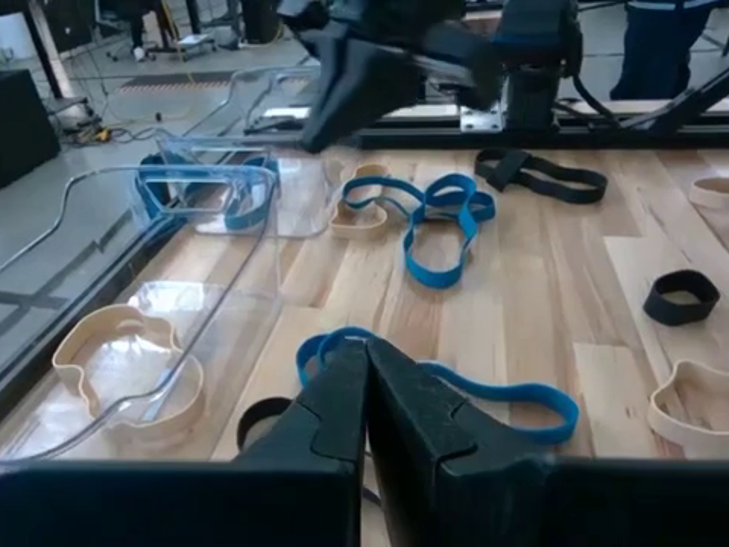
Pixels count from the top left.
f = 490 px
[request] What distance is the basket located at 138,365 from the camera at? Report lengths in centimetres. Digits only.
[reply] 33.6
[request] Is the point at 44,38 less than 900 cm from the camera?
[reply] Yes
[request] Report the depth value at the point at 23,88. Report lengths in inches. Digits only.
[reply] 114.9
